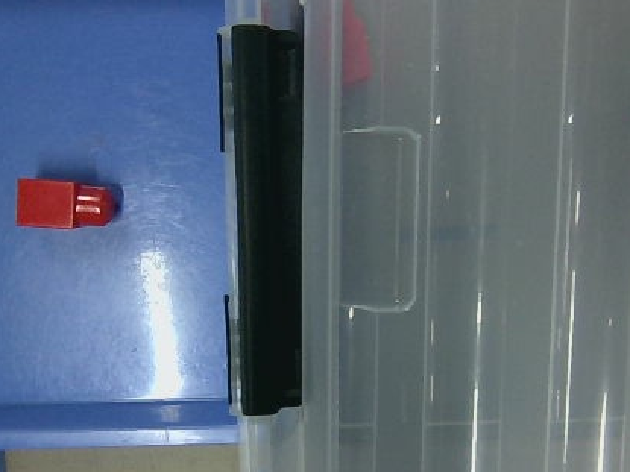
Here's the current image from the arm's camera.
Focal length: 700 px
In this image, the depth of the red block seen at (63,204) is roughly 46.2 cm.
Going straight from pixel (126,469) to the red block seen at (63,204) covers 19.6 cm.
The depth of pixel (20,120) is 48.4 cm.
